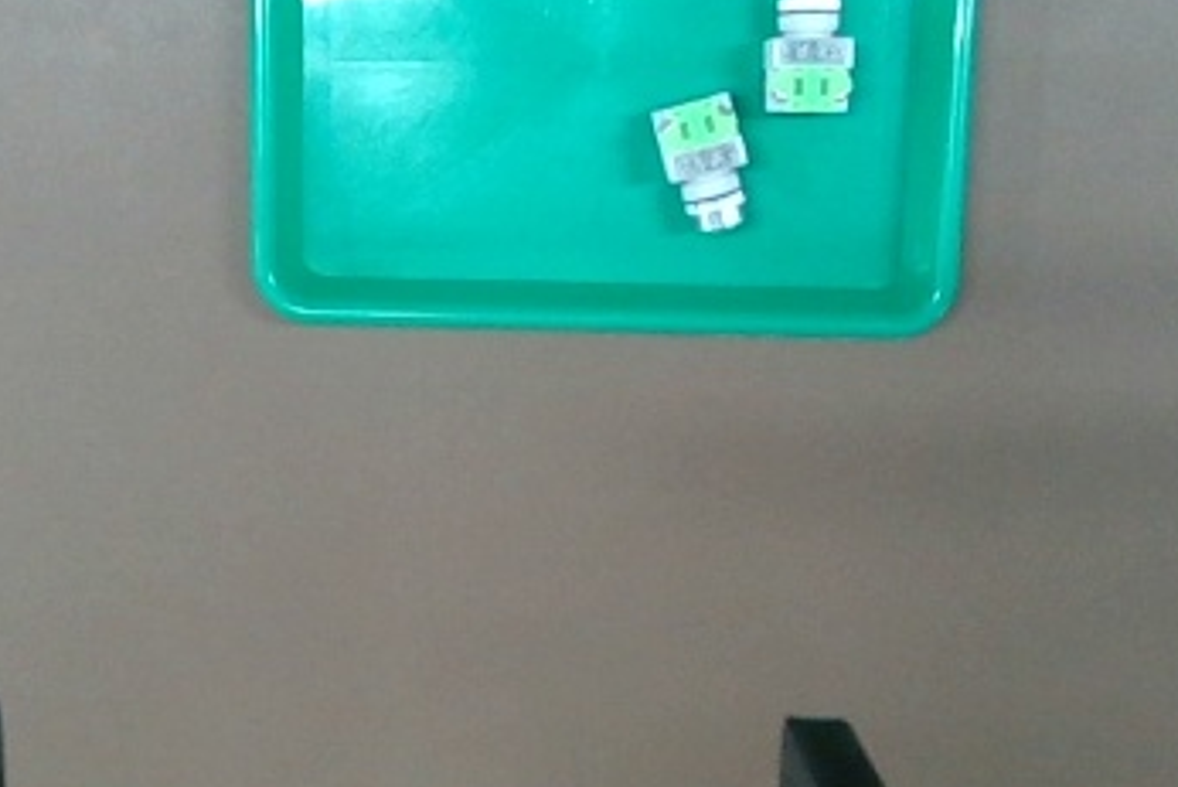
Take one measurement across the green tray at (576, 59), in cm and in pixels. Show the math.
Real span ≈ 33.6 cm
Edge pixels: (252, 57), (970, 62)
Apparent span = sqrt((970 - 252)^2 + (62 - 57)^2) = 718 px
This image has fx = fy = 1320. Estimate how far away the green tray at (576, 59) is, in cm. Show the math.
Depth = focal length * real span / apparent span = 1320 * 33.6 / 718 = 61.8 cm
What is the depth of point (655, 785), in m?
0.70
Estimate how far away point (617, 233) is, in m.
0.65
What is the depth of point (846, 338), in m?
0.66
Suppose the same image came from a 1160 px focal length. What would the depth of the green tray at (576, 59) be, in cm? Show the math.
Depth = focal length * real span / apparent span = 1160 * 33.6 / 718 = 54.3 cm
